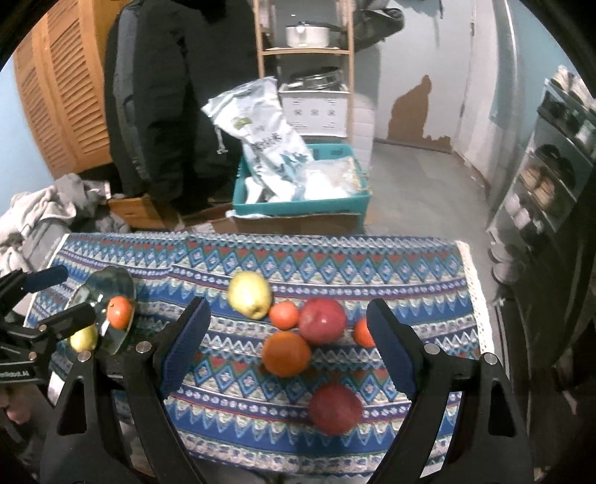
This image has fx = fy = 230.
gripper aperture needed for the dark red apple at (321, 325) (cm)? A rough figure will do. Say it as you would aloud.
seven centimetres
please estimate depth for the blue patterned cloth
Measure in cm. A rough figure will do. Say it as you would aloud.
twenty-five centimetres
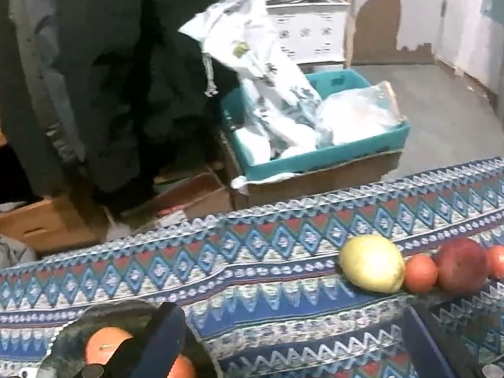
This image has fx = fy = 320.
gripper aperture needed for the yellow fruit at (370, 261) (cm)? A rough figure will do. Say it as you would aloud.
seven centimetres
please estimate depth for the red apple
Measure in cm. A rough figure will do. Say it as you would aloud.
thirty-four centimetres
